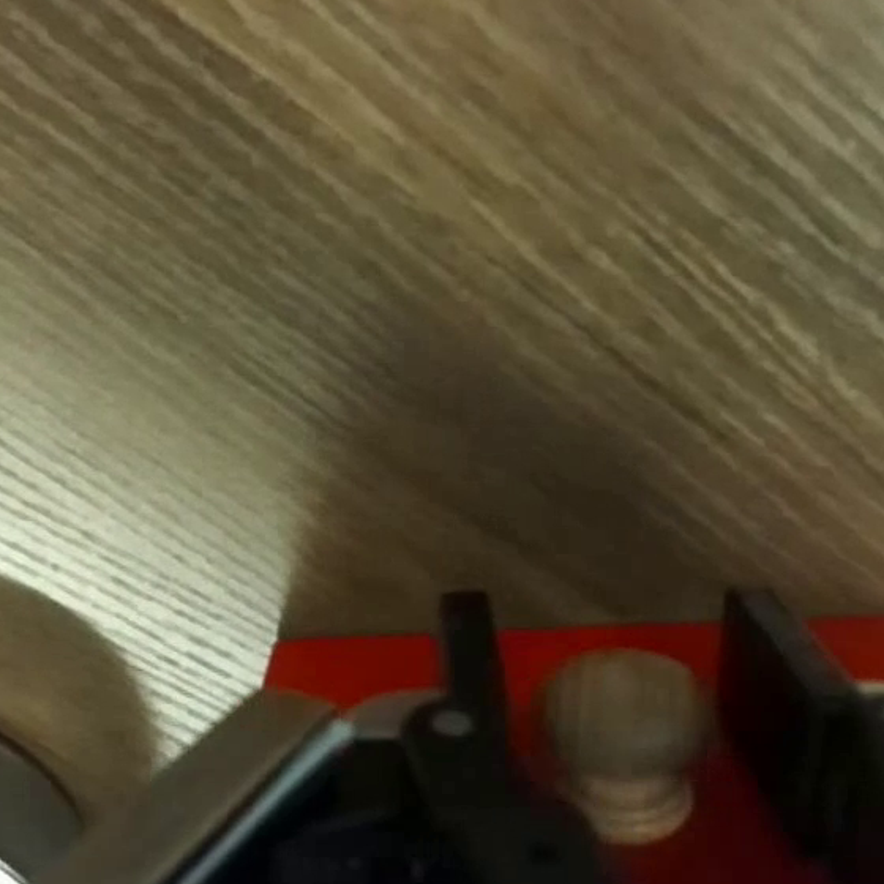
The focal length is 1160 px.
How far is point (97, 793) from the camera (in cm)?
23.7
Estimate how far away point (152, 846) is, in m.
0.105
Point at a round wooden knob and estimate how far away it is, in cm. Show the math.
Position in the image: (622, 701)
Endpoints: (608, 651), (659, 836)
Apparent span = √((659 − 608)² + (836 − 651)²) = 192 px
True span ≈ 2.8 cm
Depth = focal length × true span / apparent span = 1160 × 2.8 / 192 = 16.9 cm
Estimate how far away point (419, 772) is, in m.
0.119
